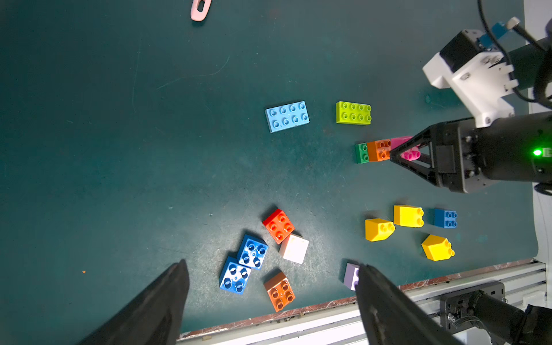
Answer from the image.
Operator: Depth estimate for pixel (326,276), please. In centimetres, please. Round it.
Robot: roughly 30 cm
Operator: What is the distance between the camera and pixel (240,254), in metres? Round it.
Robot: roughly 0.25 m
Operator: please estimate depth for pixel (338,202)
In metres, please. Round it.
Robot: roughly 0.31 m
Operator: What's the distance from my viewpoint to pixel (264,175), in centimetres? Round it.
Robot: roughly 28 cm
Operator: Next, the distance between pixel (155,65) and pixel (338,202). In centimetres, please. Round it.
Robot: roughly 31 cm
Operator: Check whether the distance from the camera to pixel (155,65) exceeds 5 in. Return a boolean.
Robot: true
